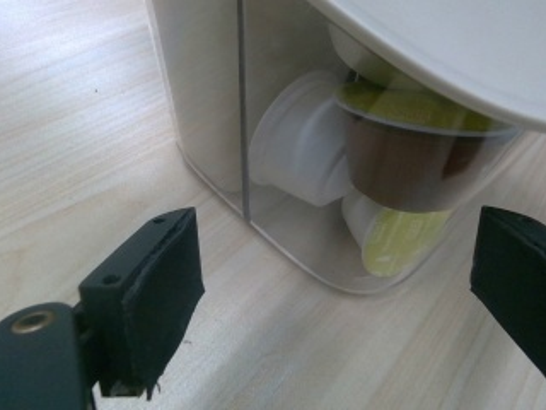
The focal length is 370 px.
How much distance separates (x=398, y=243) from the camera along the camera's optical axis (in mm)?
149

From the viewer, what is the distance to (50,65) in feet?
0.80

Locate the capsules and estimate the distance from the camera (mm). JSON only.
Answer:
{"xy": [400, 158], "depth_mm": 96}

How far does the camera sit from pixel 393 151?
0.10 metres

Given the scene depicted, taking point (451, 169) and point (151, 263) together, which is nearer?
point (151, 263)

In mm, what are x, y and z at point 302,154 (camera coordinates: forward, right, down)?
(131, 11, -18)

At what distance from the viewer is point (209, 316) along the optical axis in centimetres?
15.5

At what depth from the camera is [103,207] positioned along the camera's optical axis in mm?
182

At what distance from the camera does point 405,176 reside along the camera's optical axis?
3.92 inches

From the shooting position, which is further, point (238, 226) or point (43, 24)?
point (43, 24)

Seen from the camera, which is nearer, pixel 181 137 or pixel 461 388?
pixel 461 388

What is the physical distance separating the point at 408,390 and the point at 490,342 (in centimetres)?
4.6

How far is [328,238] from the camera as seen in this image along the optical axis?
0.575ft

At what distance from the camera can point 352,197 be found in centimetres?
15.0

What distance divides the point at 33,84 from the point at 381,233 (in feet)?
0.72

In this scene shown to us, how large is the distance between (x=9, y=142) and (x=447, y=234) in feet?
0.77

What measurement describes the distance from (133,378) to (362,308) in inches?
4.48

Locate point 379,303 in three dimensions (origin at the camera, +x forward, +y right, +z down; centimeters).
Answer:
(16.3, 4.8, 4.4)
